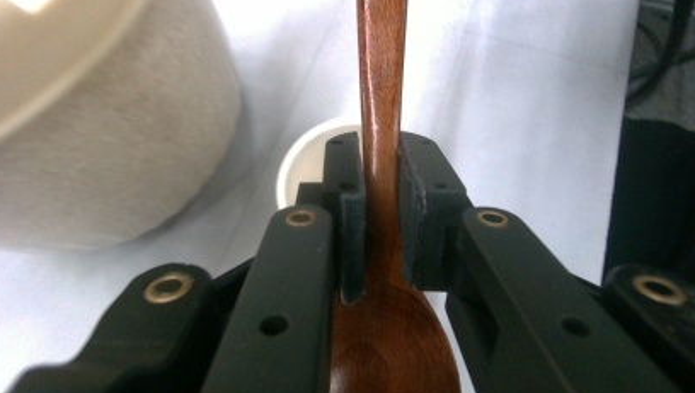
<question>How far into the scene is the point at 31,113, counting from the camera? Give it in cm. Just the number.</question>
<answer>9.4</answer>
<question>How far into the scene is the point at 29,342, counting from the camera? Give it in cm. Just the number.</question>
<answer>20.3</answer>
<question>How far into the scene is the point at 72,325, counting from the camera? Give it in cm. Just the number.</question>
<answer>20.5</answer>
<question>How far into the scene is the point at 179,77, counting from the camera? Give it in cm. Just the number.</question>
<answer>14.9</answer>
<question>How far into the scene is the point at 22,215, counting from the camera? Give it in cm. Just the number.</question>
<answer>13.6</answer>
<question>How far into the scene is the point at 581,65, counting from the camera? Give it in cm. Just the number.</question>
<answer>24.3</answer>
